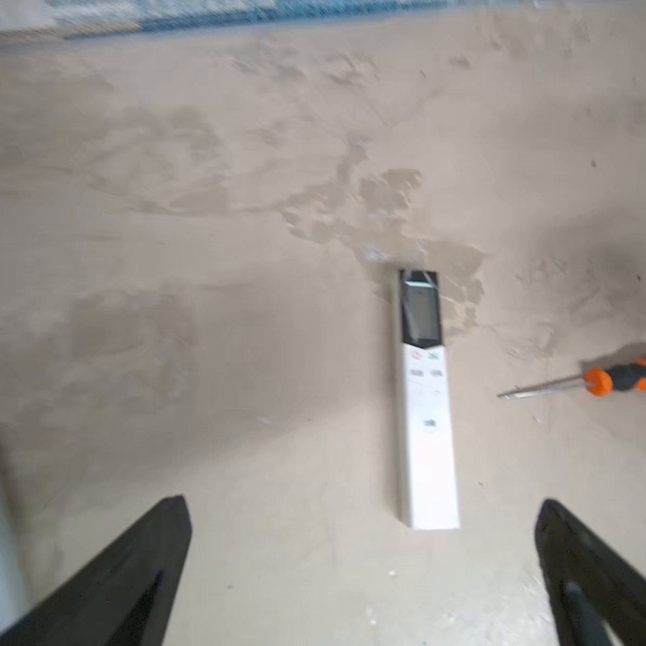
Question: how wide the long white remote control at 428,494 is?
Options: 16 mm | 4 mm | 32 mm | 8 mm
Answer: 32 mm

Question: Find the distance between the long white remote control at 428,494 and the camera.
Options: 413 mm | 825 mm | 104 mm | 207 mm
Answer: 207 mm

